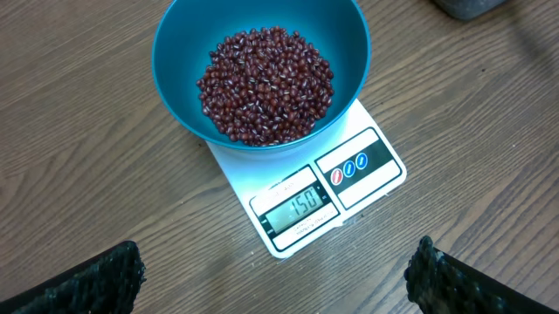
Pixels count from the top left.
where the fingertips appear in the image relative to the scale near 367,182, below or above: below
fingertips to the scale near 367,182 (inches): 7.6
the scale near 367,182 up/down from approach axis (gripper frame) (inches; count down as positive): 2.7
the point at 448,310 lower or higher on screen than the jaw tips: lower
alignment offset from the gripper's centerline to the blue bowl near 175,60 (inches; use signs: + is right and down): (-3.5, -1.6)
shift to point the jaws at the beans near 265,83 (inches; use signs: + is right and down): (-0.5, -0.8)
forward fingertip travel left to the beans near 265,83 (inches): 7.4
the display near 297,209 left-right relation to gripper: right
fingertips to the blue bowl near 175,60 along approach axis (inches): 7.2
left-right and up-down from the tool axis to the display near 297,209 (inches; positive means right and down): (0.6, 3.5)
